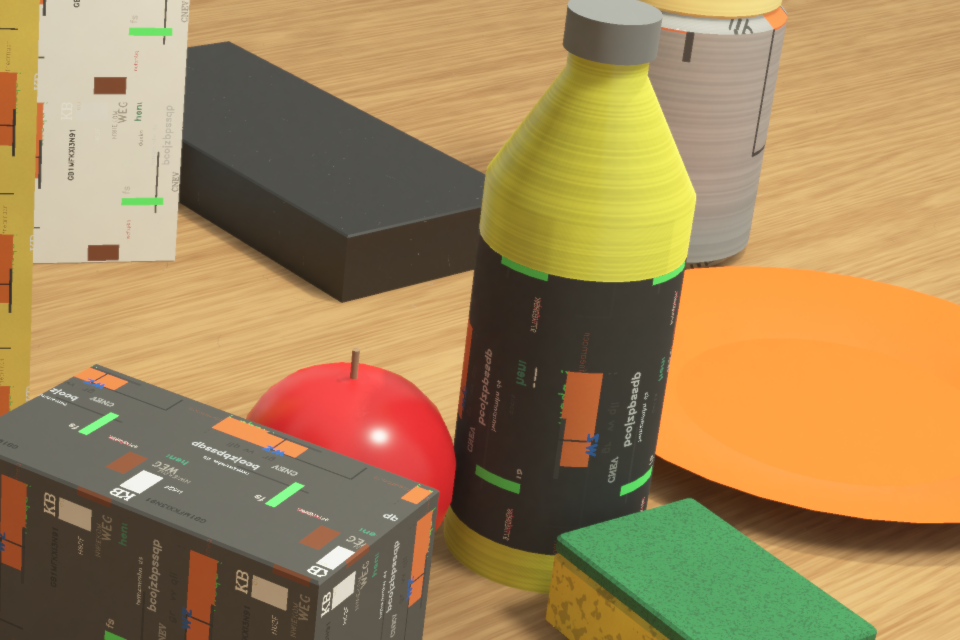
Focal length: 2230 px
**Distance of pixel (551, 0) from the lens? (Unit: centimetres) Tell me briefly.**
About 137.3 cm.

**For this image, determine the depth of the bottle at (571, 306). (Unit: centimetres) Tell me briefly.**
That's 70.4 cm.

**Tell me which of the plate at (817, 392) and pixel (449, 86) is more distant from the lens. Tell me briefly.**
Pixel (449, 86) lies farther out.

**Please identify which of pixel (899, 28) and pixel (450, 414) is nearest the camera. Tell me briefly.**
Pixel (450, 414) is closest.

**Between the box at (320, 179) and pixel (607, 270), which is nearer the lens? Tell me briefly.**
Pixel (607, 270) is nearer the lens.

